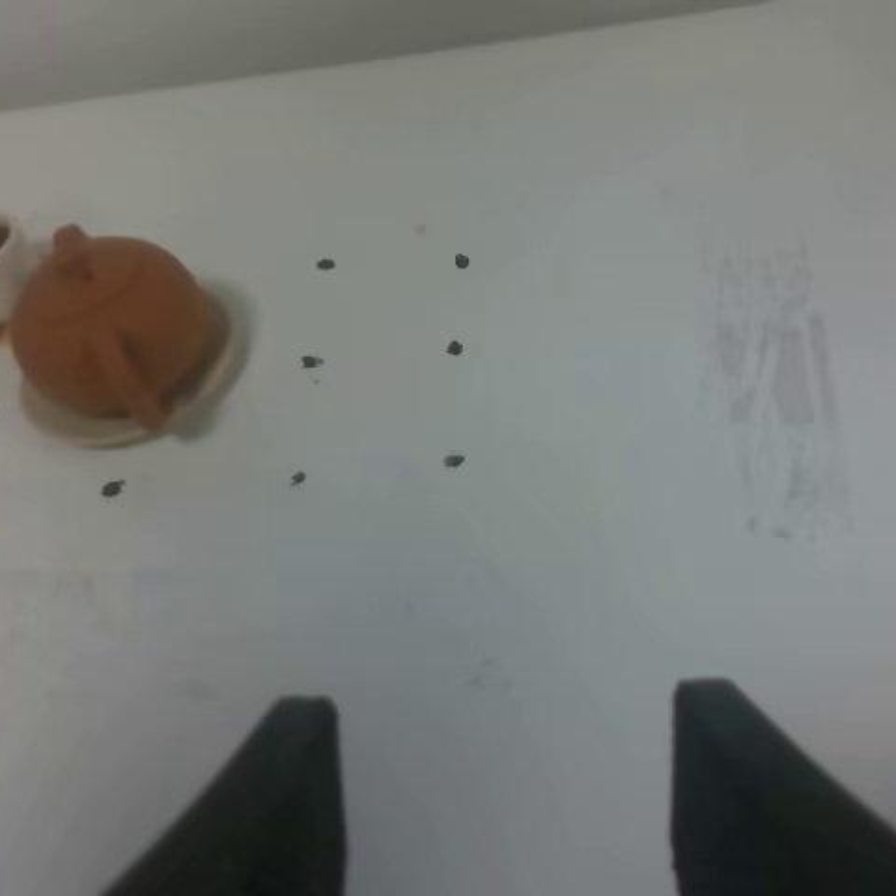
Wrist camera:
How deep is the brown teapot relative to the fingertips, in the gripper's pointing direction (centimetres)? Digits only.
38.7
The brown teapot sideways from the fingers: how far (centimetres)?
14.2 to the left
